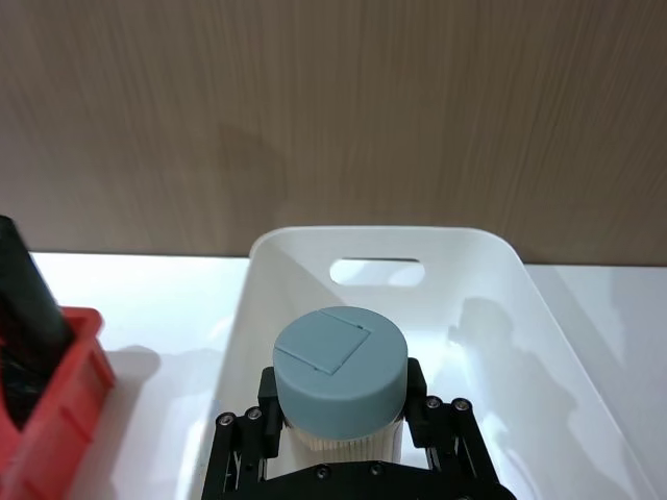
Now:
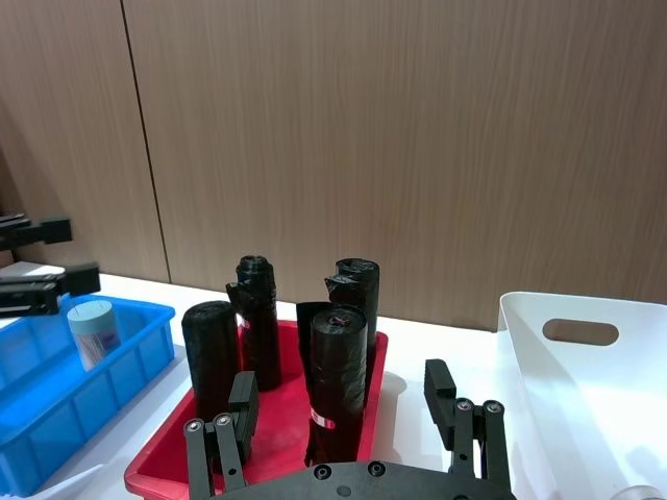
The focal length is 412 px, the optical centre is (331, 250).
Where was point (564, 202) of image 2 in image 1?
[360, 82]
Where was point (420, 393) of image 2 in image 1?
[178, 373]
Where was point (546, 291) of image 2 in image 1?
[354, 205]
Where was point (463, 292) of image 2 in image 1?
[253, 215]
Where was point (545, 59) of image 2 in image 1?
out of view
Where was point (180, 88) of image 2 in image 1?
out of view
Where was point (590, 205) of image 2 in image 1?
[395, 85]
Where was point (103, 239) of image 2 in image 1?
out of view
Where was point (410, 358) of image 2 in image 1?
[180, 317]
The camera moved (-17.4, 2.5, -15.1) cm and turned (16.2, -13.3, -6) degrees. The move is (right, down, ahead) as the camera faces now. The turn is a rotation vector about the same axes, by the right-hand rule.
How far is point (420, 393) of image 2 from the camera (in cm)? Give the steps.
Same point in image 1: (178, 373)
Lens distortion: small
Corrected for the turn = (178, 373) rotated by (-16.2, 13.3, 6) degrees = (249, 489)
Parallax in x = 249 - 420 = -171 px
Pixels from centre = 249 - 331 = -82 px
Depth = (focal length × move right - pixels from centre × move ahead) / parallax = (412 × (-17.4) - (-82) × (-15.1)) / (-171) = (-7168.8 - 1238.2) / (-171) = -8407 / (-171) = 49.2 cm
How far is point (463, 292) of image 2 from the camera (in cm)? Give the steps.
Same point in image 1: (253, 215)
Lens distortion: small
Corrected for the turn = (253, 215) rotated by (-16.2, 13.3, 6) degrees = (347, 330)
Parallax in x = 347 - 463 = -116 px
Pixels from centre = 347 - 331 = 16 px
Depth = (focal length × move right - pixels from centre × move ahead) / parallax = (412 × (-17.4) - 16 × (-15.1)) / (-116) = (-7168.8 - (-241.6)) / (-116) = -6927.2 / (-116) = 59.7 cm
